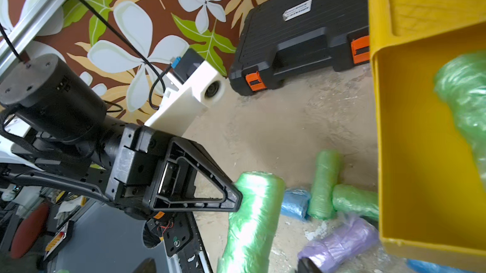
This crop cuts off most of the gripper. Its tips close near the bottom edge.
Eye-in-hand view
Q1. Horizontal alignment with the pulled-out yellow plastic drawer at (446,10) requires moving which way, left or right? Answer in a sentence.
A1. In the photo, the pulled-out yellow plastic drawer at (446,10) is found to the right of the gripper.

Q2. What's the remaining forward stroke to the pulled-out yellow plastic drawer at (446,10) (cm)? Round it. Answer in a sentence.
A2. The approach depth from the fingertips to the pulled-out yellow plastic drawer at (446,10) is about 11 centimeters.

